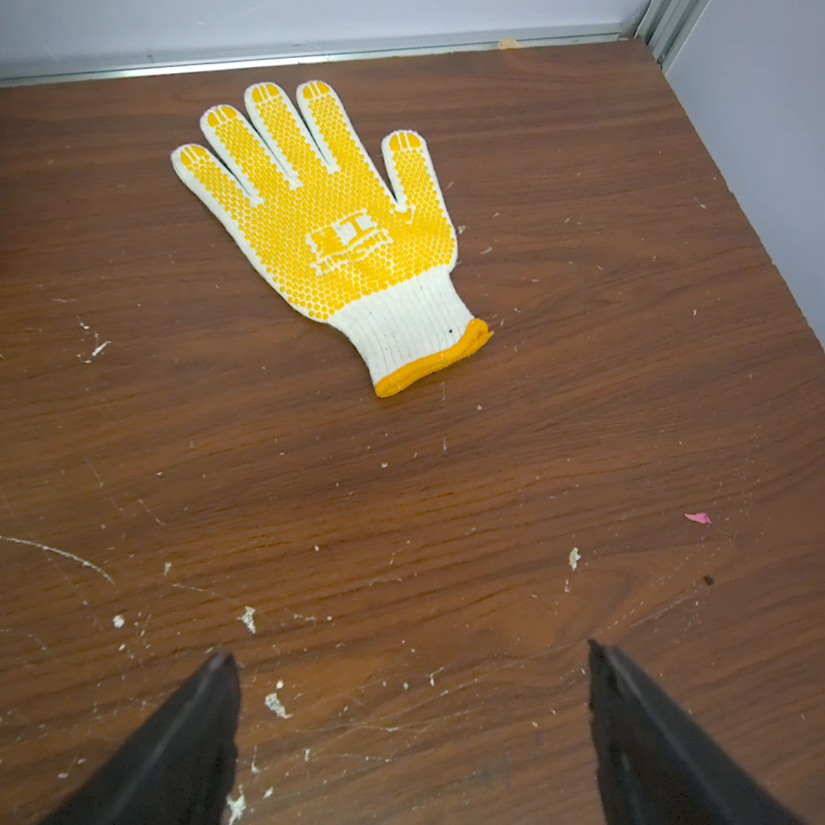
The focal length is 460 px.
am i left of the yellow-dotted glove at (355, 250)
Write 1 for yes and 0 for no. 0
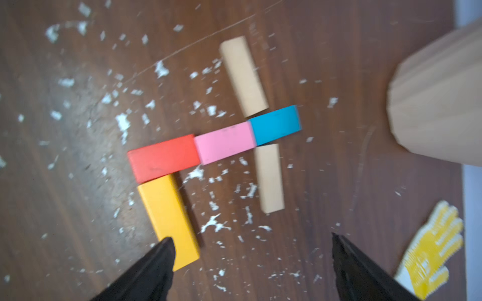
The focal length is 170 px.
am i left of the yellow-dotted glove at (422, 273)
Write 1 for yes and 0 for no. 1
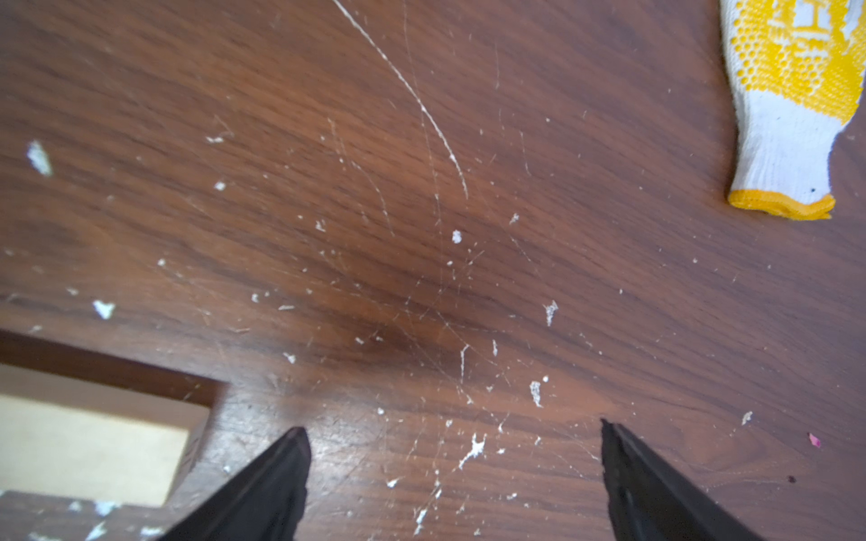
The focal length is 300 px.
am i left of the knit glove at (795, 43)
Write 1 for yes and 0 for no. 1
